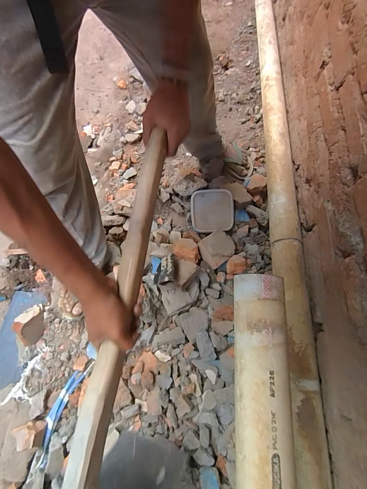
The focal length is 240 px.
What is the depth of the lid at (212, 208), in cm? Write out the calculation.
Opposite edges: (210, 189), (210, 233)
Physical size: about 16.0 cm
Apparent size = 233 - 189 = 44 px
Distance from the camera = focal length * physical size / apparent size = 240 * 16.0 / 44 = 87.3 cm
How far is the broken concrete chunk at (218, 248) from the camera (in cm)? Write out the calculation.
Opposite edges: (202, 259), (231, 238)
Physical size: about 12.0 cm
Apparent size = sqrt((231 - 202)^2 + (259 - 238)^2) = 36 px
Distance from the camera = focal length * physical size / apparent size = 240 * 12.0 / 36 = 80.0 cm
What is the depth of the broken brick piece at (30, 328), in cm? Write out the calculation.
Opposite edges: (29, 308), (29, 346)
Physical size: about 12.6 cm
Apparent size = 346 - 308 = 38 px
Distance from the camera = focal length * physical size / apparent size = 240 * 12.6 / 38 = 79.6 cm
